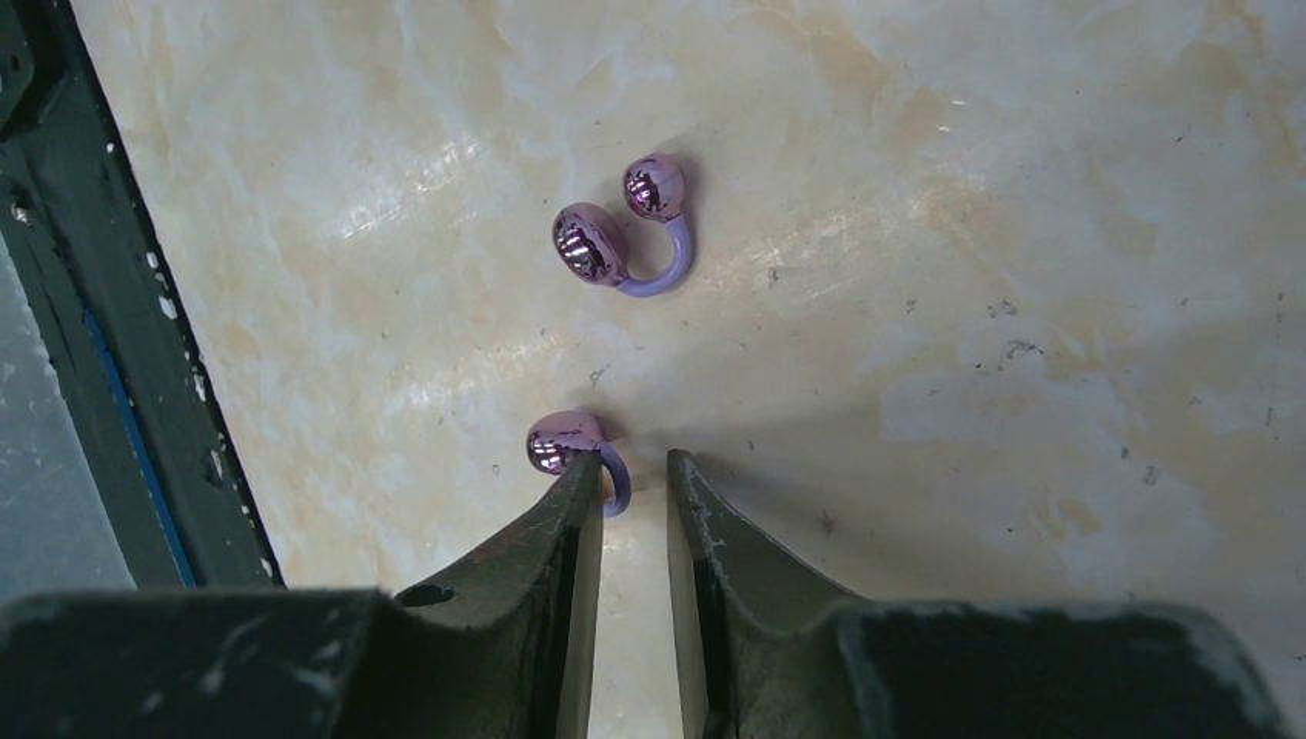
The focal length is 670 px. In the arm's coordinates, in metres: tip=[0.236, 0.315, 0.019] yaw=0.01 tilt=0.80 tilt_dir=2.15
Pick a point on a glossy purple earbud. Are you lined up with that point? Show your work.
Glossy purple earbud: at (592, 247)
Where the gripper would land, going straight down: (651, 456)
Error right in the picture: about -0.006 m
Error up in the picture: about 0.048 m
Picture right, in the arm's axes = (cos(yaw), sin(yaw)) = (cos(0.01), sin(0.01)) = (1.000, 0.010)
Picture up, in the arm's axes = (-sin(yaw), cos(yaw)) = (-0.010, 1.000)
Move = error right * picture right + error up * picture up = -0.006 * (1.000, 0.010) + 0.048 * (-0.010, 1.000) = (-0.006, 0.048) m
Target = tip + move = (0.236, 0.315) + (-0.006, 0.048) = (0.230, 0.363) m
Distance to move = sqrt((-0.006)^2 + 0.048^2) = 0.048 m
Lined up (within 0.02 m)? 0.048 >= 0.02, so no
